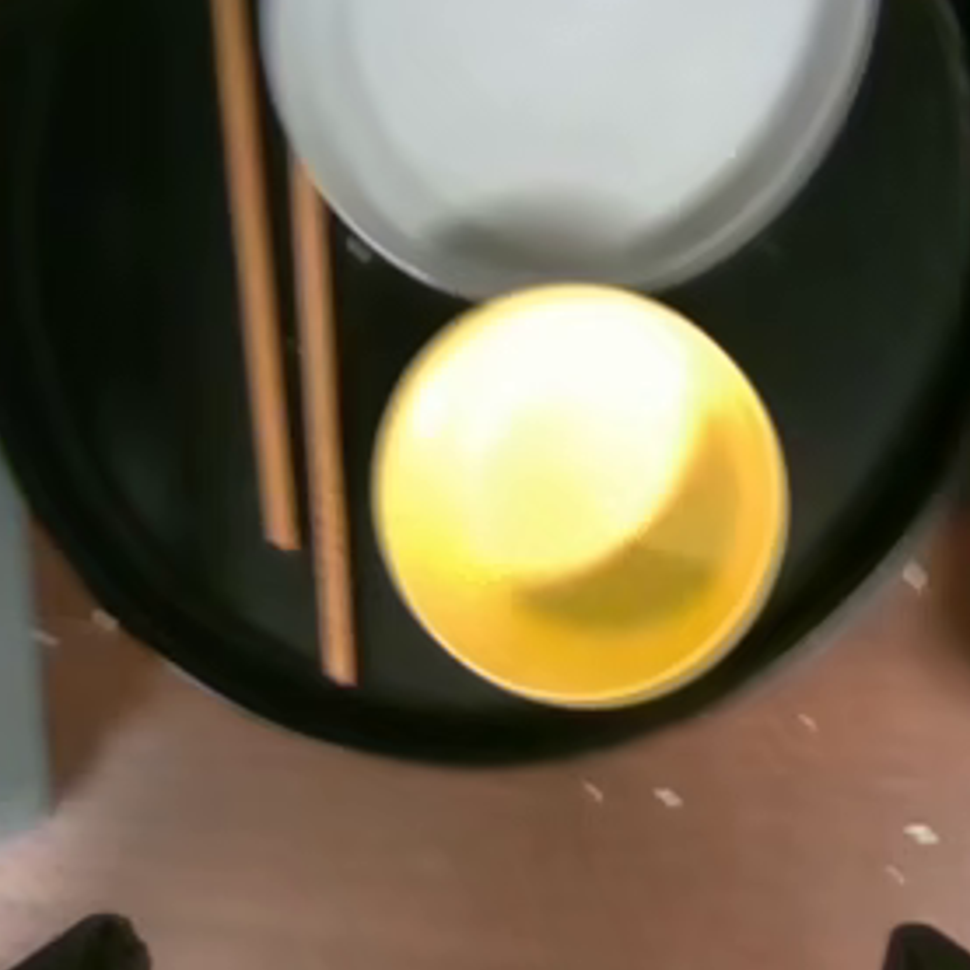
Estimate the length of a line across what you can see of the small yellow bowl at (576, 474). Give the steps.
Real span ≈ 12.2 cm
Edges: (581, 285), (581, 705)
Span in pixels = 705 - 285 = 420 px
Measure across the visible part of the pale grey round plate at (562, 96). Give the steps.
Real span ≈ 17.5 cm
Edges: (281, 115), (842, 115)
Span in pixels = 842 - 281 = 561 px
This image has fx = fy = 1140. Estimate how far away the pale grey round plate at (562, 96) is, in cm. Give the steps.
Depth = focal length * real span / span in pixels = 1140 * 17.5 / 561 = 35.6 cm
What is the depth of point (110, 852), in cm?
45.0
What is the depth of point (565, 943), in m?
0.40
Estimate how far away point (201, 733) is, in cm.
43.2
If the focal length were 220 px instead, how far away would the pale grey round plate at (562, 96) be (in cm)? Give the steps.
Depth = focal length * real span / span in pixels = 220 * 17.5 / 561 = 6.9 cm
